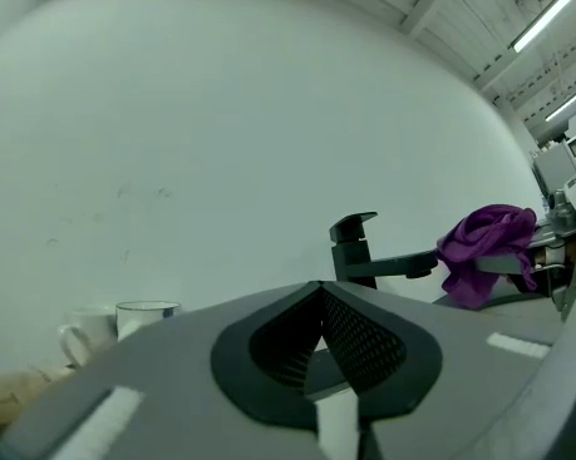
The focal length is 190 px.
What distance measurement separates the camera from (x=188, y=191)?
11.33 inches

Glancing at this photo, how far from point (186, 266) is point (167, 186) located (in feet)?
0.42

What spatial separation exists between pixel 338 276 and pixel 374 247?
0.381ft

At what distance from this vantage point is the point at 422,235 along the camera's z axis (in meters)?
0.37

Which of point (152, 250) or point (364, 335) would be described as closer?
point (364, 335)

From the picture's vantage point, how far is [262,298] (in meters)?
0.10

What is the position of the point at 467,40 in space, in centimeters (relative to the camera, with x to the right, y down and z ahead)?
(223.2, -235.0, 96.2)

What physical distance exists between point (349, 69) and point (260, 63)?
1.104ft

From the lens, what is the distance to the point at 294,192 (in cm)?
32.8

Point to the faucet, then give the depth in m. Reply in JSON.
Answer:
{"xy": [359, 255], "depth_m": 0.243}

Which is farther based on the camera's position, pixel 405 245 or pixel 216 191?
pixel 405 245

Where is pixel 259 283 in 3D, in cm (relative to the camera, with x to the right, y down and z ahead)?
(-4.2, 7.9, 28.0)

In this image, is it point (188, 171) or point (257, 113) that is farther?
point (257, 113)

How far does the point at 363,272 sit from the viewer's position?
8.25 inches

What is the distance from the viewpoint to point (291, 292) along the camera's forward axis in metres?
0.10

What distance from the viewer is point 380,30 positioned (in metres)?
0.85

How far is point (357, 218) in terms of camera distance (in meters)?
0.23

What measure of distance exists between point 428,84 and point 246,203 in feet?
4.02
